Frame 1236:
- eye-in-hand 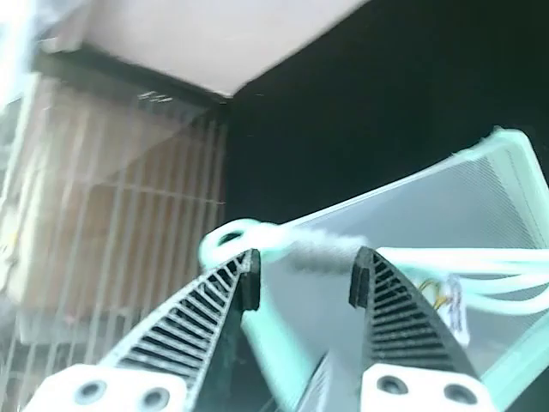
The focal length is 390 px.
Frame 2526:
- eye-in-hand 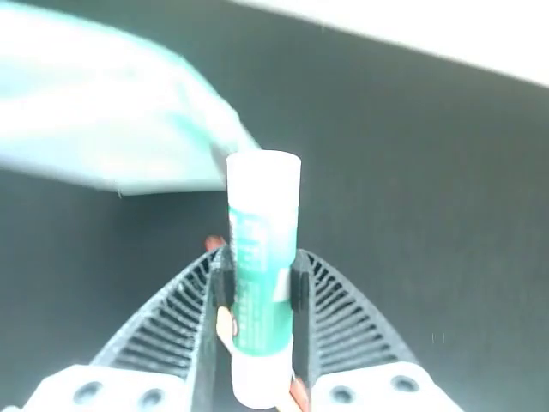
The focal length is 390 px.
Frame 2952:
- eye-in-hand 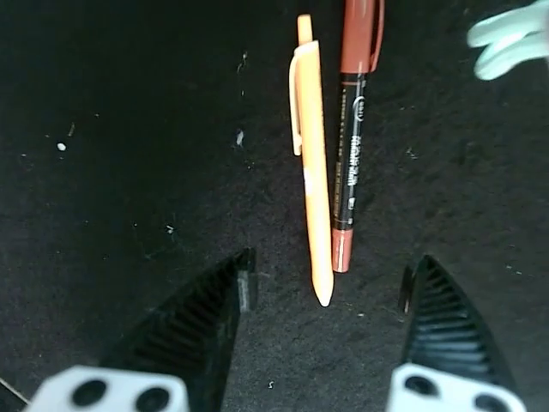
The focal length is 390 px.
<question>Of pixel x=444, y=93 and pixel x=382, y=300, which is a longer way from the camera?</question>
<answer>pixel x=382, y=300</answer>
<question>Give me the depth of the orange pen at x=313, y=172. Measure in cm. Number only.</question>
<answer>19.7</answer>
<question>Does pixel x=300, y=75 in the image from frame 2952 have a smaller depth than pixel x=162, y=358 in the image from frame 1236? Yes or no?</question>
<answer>No</answer>
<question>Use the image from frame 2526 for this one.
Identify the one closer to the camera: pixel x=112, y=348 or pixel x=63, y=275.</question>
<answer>pixel x=112, y=348</answer>
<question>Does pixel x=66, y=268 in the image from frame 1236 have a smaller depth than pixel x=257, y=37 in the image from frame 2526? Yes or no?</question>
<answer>No</answer>
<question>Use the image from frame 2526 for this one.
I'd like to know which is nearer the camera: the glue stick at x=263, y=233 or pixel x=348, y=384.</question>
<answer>pixel x=348, y=384</answer>
